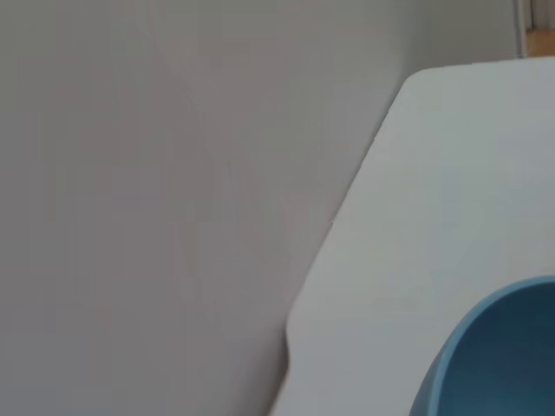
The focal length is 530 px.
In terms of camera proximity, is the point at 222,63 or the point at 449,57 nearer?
the point at 222,63

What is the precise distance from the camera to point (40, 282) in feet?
0.898

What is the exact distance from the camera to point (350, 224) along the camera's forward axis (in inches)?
20.24

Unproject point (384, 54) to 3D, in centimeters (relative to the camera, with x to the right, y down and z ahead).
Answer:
(12.6, -17.5, 59.6)

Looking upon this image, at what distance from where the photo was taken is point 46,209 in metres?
0.273

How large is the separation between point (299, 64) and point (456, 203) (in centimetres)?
18.8

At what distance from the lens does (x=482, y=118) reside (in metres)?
0.551

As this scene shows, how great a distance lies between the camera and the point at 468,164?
20.11 inches

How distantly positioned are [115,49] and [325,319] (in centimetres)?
26.9

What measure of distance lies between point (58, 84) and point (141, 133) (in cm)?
5.9

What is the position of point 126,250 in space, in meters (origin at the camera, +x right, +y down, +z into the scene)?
(-0.087, 0.024, 0.317)

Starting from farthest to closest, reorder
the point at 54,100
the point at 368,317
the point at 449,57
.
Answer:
the point at 449,57, the point at 368,317, the point at 54,100

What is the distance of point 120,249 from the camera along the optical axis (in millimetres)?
314

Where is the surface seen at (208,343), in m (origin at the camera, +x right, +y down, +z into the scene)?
(-0.046, 0.097, 0.385)

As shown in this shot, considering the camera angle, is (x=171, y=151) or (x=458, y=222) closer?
(x=171, y=151)

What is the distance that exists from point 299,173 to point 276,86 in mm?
82

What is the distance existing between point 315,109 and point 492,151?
17.8cm

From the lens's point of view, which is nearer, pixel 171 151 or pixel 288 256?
pixel 171 151

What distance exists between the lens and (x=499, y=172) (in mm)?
489

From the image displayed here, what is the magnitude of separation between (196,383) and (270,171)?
0.568 feet

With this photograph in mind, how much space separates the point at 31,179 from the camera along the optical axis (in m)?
0.266

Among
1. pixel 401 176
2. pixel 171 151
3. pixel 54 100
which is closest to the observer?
pixel 54 100

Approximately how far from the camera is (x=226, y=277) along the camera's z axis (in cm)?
39.7
